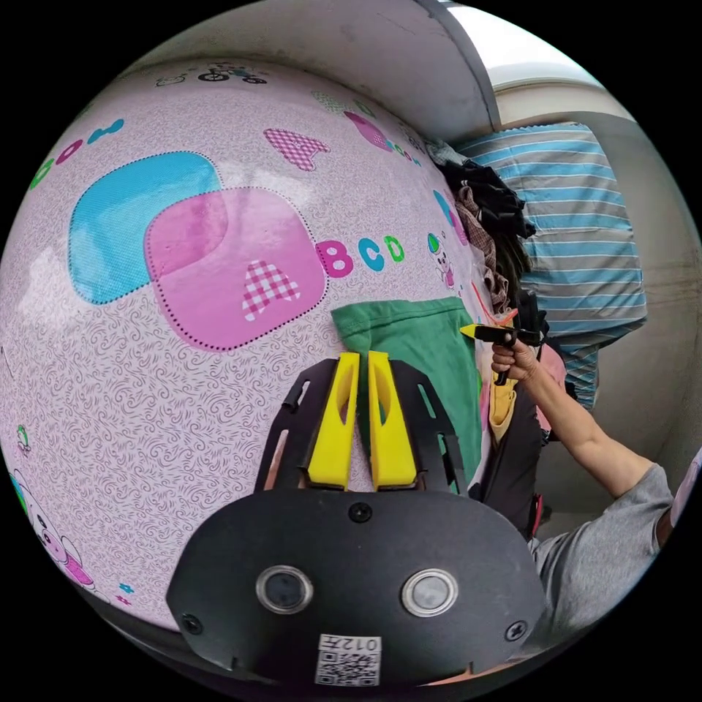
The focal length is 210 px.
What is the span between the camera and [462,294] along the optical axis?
1.551 feet

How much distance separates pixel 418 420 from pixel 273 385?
11.3 cm

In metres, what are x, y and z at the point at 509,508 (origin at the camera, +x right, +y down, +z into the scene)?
(0.429, 0.422, 0.374)

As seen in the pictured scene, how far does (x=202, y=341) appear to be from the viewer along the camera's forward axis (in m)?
0.119

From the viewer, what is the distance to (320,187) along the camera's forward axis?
202 mm

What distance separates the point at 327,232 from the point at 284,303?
106 millimetres

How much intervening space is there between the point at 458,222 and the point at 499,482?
892mm

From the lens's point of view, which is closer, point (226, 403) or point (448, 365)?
point (226, 403)

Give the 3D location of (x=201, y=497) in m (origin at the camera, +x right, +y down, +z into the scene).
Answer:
(-0.109, 0.100, 0.099)

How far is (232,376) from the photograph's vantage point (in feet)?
0.428

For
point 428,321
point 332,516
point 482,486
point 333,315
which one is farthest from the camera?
point 482,486

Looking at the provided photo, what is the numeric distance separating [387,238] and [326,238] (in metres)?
0.123

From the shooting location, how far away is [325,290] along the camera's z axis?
193mm

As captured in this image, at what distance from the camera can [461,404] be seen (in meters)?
0.354

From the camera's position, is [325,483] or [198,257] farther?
[198,257]

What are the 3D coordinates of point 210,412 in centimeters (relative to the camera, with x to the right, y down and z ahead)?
(-9.9, 3.8, 11.7)

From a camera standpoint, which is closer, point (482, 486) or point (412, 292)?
point (412, 292)

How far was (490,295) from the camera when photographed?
2.247ft

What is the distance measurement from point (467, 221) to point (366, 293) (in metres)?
0.739

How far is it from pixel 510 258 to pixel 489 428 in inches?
26.30

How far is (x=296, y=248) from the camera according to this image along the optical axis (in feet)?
0.575

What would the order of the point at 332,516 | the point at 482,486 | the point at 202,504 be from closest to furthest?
the point at 332,516, the point at 202,504, the point at 482,486

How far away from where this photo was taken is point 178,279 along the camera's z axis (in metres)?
0.108
